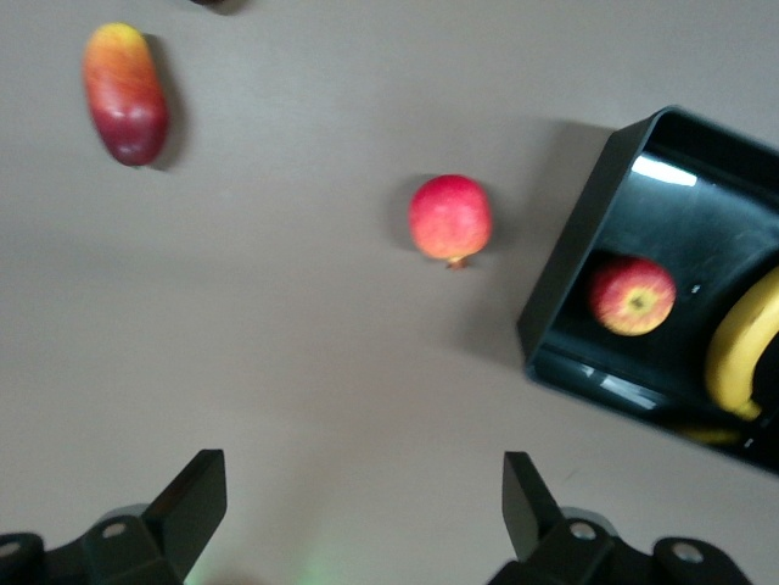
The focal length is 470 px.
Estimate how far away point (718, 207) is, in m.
0.456
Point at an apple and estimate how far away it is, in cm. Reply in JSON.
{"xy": [632, 296], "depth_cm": 41.8}
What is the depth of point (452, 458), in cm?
55.4
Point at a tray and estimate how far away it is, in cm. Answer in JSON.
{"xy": [572, 261], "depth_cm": 40.2}
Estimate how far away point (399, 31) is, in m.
0.429
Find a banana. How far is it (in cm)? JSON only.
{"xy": [743, 354], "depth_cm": 45.1}
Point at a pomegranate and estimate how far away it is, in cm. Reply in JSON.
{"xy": [450, 218], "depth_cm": 40.6}
